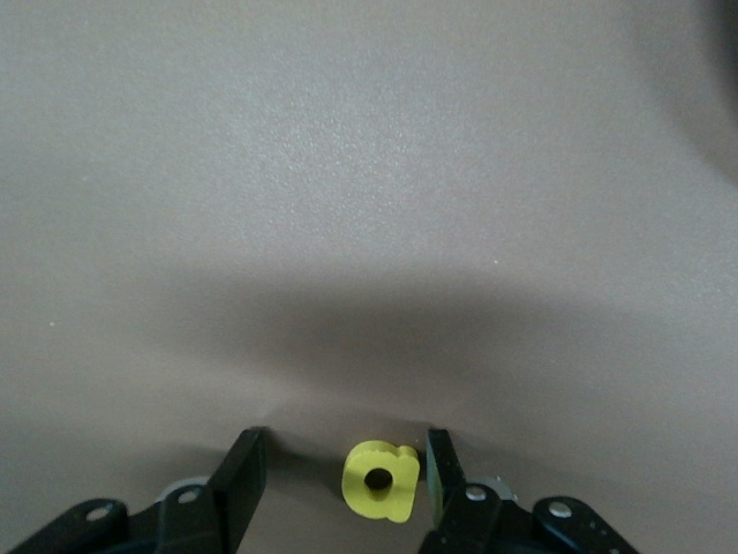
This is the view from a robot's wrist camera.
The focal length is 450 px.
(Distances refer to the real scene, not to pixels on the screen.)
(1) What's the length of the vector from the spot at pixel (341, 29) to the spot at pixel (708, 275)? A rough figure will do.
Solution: Somewhere around 15 cm.
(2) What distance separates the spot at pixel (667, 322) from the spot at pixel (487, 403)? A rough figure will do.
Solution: About 7 cm apart.
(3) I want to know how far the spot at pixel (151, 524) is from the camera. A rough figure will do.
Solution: Estimated at 11 cm.
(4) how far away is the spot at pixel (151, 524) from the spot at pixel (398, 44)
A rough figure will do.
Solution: Approximately 15 cm.
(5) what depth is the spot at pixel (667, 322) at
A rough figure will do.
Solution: It's about 15 cm away.
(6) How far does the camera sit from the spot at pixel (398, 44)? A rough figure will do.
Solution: Its depth is about 14 cm.
